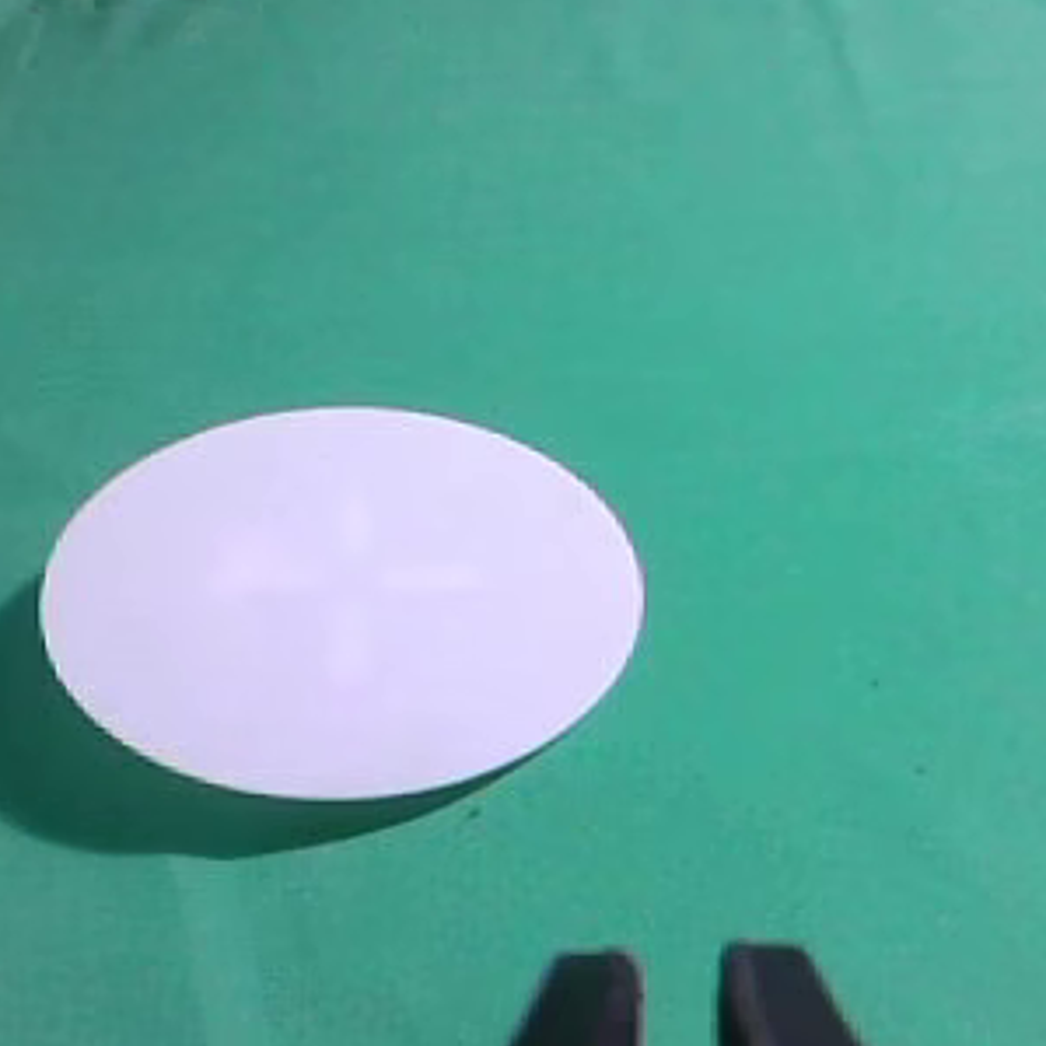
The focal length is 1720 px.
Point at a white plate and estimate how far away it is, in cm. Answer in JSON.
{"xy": [341, 603], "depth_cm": 34.8}
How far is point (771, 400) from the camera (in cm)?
40.9
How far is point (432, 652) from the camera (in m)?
0.338
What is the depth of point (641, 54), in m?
0.581
